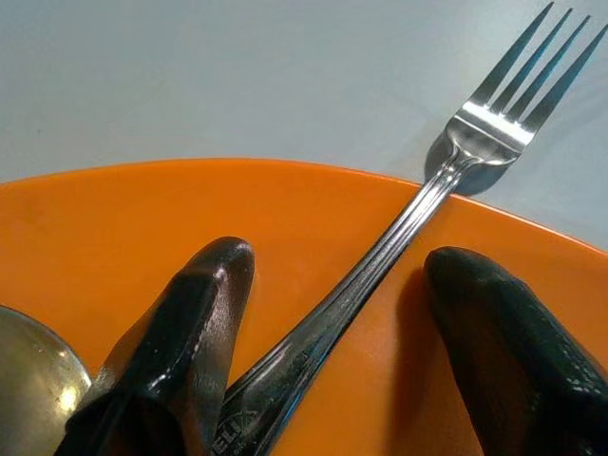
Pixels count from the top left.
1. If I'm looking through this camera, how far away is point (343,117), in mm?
139mm from the camera.
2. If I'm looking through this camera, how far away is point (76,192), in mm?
117mm from the camera.
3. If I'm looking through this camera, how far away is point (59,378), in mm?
84mm from the camera.
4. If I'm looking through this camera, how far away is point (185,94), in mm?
144mm from the camera.
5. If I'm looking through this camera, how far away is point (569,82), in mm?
126mm from the camera.
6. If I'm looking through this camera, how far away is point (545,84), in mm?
129mm from the camera.
